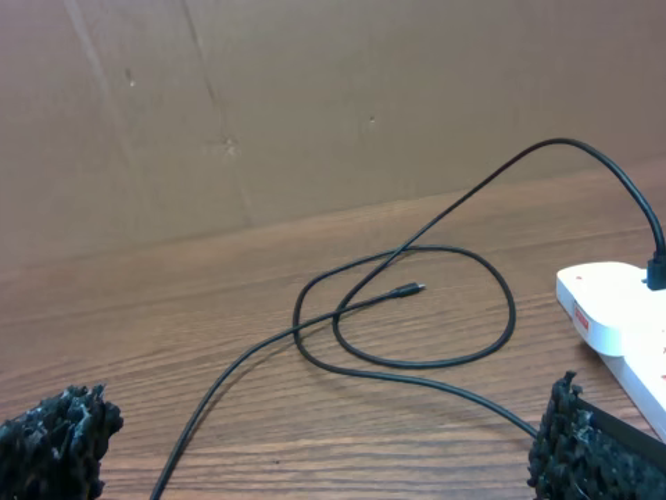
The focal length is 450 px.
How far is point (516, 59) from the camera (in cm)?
52.9
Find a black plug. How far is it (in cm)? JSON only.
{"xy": [661, 264], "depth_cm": 26.8}
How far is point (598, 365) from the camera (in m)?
0.303
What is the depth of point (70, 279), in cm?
62.3
